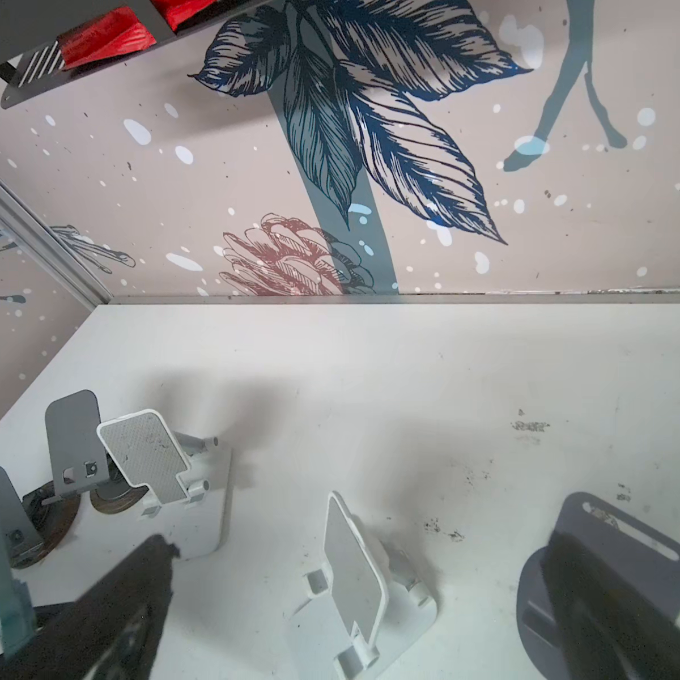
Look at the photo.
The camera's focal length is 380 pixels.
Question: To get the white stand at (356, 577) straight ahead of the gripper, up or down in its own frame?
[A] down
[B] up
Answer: A

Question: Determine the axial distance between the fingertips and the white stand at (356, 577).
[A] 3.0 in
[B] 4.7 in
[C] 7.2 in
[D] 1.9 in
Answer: A

